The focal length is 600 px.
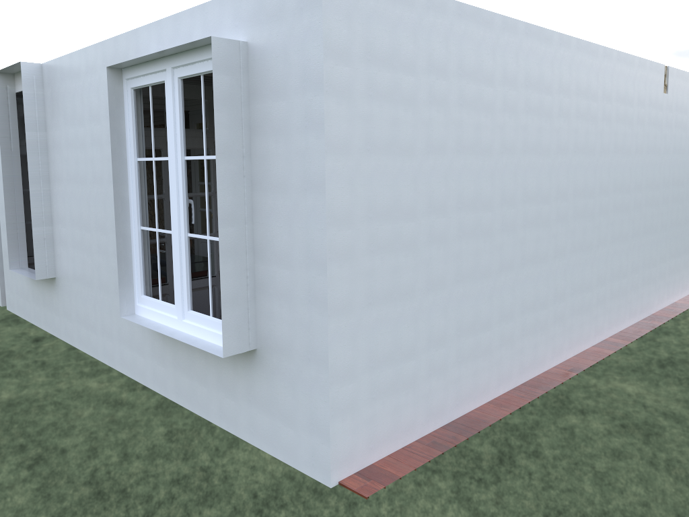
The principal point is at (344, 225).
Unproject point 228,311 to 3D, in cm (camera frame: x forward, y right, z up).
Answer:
(378, -74, -55)

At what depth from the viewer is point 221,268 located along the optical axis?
12.2 ft

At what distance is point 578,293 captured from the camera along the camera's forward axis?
579 cm

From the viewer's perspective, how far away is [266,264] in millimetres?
3807

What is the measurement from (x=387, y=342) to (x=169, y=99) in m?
2.27

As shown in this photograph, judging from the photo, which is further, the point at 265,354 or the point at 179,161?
the point at 179,161

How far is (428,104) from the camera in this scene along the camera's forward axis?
3948 mm

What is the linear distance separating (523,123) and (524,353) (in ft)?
6.38

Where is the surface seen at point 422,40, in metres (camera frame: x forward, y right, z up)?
(3.87, 0.51, 1.20)

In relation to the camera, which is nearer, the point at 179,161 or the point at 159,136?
the point at 179,161

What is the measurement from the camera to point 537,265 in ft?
16.9

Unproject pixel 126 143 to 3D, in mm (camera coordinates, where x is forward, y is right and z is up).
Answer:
(4774, -1744, 658)

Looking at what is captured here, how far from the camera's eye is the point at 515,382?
5016mm

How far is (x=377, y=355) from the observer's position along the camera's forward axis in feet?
12.3

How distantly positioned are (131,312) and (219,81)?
227 centimetres

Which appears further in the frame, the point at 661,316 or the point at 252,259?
the point at 661,316

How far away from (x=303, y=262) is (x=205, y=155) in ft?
3.60

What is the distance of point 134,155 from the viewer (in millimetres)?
4740

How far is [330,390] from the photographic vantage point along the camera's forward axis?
3.48 m

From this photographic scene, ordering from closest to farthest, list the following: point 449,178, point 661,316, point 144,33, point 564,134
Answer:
point 449,178, point 144,33, point 564,134, point 661,316

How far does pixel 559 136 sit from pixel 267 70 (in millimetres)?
2906

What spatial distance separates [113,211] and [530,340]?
12.7 ft

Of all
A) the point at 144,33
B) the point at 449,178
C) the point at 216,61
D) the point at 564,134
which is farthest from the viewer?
the point at 564,134
